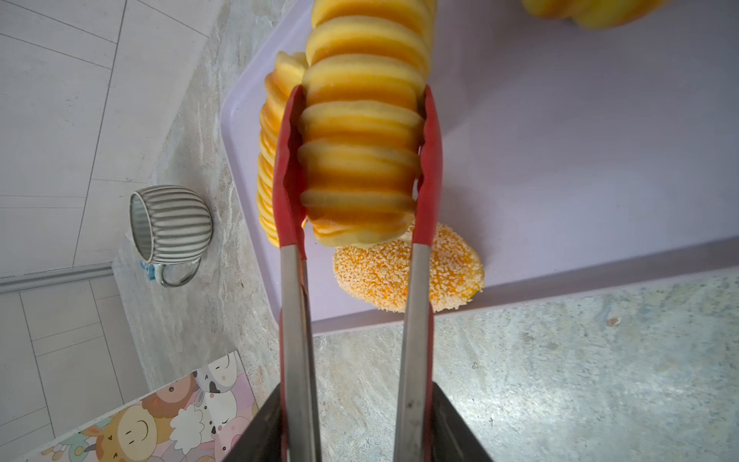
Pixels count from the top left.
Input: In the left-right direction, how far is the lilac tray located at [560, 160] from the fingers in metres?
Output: 0.118 m right
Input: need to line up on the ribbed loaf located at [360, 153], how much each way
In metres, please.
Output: 0.003 m right, then 0.074 m up
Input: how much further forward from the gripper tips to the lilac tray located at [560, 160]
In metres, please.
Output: 0.088 m
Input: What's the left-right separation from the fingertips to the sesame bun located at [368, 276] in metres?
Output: 0.010 m right
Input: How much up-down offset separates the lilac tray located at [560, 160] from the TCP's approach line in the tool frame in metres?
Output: 0.064 m up
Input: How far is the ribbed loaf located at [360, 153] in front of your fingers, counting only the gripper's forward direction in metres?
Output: 0.043 m
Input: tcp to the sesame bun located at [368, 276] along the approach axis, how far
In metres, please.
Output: 0.082 m
